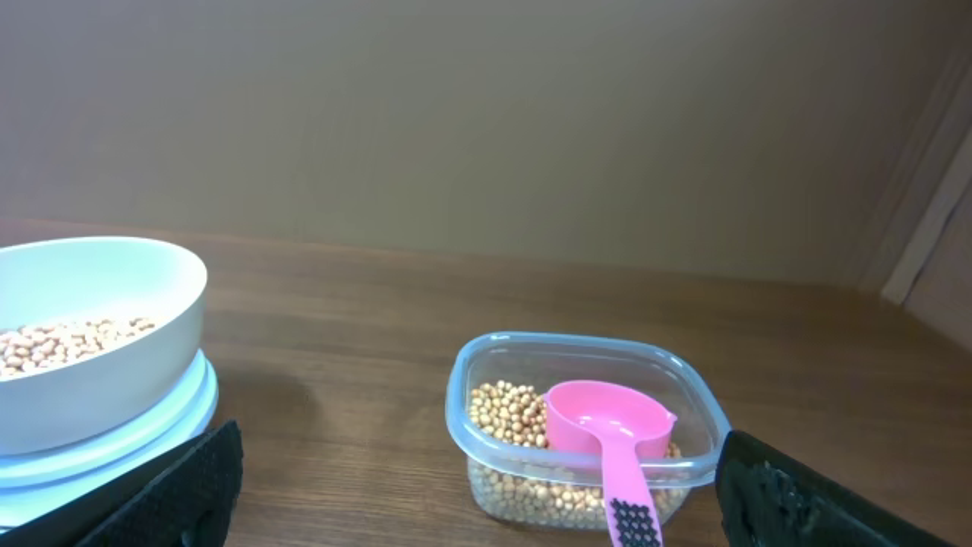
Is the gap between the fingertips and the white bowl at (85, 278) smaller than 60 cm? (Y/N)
Y.
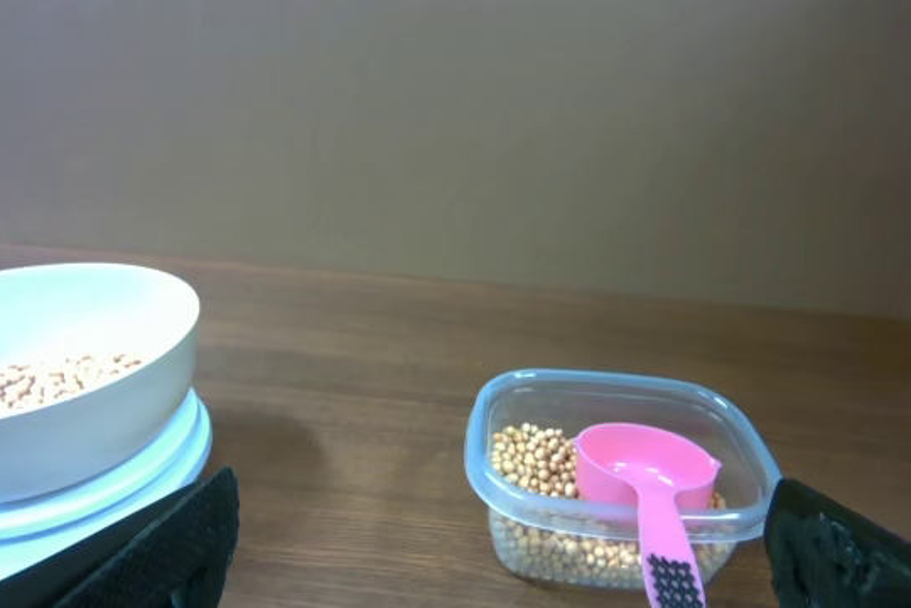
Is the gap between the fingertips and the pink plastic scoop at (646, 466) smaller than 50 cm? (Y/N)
Y.
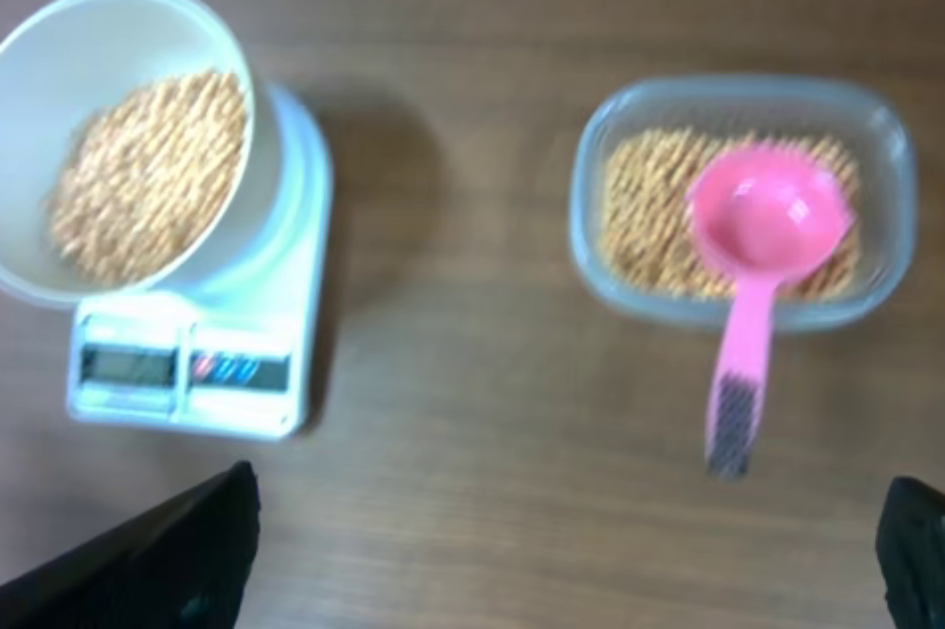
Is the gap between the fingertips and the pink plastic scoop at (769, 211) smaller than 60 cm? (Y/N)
Y.
